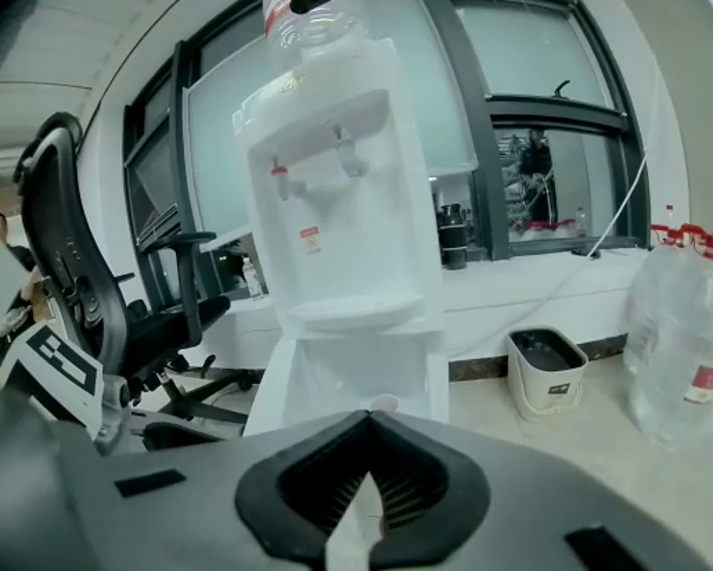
The depth at the spot at pixel (507, 227) is 27.5 inches.
The spot at pixel (479, 343) has a depth from the camera of 23.6 inches.
In this photo, of the open cabinet at (362, 361) and the spot at pixel (435, 370), the one closer to the camera is the spot at pixel (435, 370).
